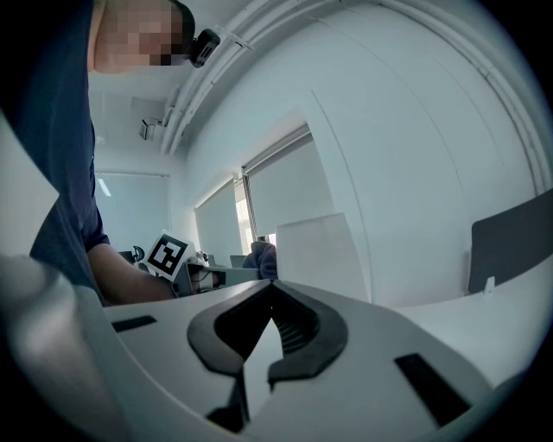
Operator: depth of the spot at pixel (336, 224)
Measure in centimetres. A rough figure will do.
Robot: roughly 16 cm
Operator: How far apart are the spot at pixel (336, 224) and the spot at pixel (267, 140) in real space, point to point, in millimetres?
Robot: roughly 912 mm
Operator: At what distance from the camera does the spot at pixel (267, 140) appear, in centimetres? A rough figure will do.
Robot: roughly 86 cm
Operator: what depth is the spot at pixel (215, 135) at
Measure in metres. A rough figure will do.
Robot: roughly 1.22 m
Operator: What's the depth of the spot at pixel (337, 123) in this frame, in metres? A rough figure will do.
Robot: roughly 0.49 m
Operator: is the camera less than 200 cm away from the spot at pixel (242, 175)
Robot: yes
